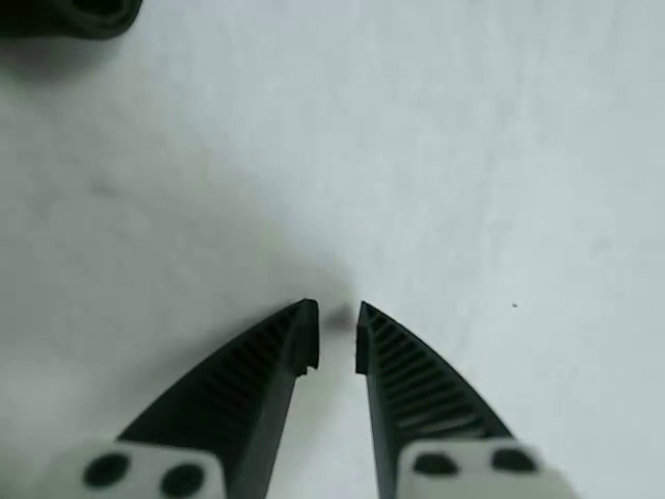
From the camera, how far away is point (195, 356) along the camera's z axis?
0.123m

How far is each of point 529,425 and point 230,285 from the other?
0.099 m

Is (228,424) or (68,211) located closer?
(228,424)

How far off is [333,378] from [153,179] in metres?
0.071

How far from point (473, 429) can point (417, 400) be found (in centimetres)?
1.2

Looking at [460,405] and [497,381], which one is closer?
[460,405]

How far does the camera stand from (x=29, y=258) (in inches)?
4.48

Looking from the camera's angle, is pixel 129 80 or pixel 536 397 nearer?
pixel 129 80

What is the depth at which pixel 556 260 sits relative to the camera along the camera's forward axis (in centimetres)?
13.9

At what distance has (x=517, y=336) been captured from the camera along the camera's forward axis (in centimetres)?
13.9

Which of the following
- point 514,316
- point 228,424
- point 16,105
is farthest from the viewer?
point 514,316

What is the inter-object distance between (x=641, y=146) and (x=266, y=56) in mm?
112

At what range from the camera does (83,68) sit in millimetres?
112

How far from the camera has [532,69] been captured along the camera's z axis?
131 millimetres

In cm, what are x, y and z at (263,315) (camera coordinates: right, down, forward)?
(-2.1, 1.8, 12.5)

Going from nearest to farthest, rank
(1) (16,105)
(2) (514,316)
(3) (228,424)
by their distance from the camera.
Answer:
(3) (228,424)
(1) (16,105)
(2) (514,316)

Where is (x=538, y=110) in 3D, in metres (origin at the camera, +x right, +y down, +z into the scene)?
(0.055, -0.039, 0.133)

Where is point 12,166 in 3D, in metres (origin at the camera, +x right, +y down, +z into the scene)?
(-0.078, -0.020, 0.111)

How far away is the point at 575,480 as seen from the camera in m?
0.148

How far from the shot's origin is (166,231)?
11.9 cm

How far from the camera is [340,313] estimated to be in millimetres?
129

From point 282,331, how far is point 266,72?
0.213 feet

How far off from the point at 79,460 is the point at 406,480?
0.050 metres
